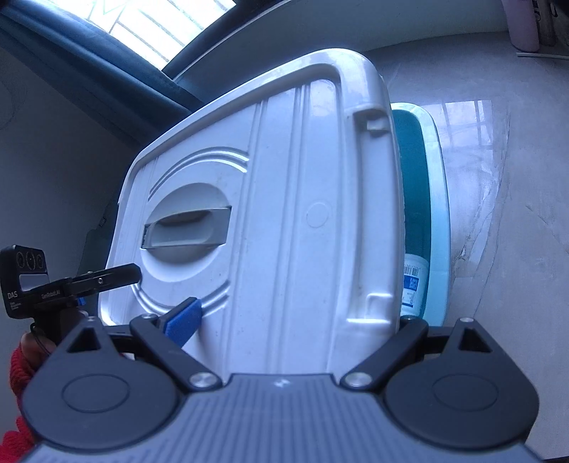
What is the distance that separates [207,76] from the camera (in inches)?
29.14

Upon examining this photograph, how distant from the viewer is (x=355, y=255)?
0.311 ft

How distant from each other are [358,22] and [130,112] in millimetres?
843

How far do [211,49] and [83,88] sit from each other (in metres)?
0.535

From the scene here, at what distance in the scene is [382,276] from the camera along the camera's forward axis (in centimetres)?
9.0

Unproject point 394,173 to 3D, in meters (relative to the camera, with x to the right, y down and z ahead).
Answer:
(0.043, -0.026, 0.096)

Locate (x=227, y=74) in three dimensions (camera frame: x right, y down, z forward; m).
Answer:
(-0.184, -0.532, 0.722)

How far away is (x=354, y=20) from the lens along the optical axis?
0.450m

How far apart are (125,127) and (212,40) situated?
52.2cm

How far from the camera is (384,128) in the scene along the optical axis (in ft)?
0.325

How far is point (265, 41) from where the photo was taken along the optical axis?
57.6 cm

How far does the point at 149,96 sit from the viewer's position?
0.810 meters

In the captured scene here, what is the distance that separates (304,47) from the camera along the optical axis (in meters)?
0.570

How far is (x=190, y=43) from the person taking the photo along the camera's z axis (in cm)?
61.7

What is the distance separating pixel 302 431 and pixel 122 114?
111.8 cm

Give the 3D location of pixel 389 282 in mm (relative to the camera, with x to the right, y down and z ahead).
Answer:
(38, 15, 88)
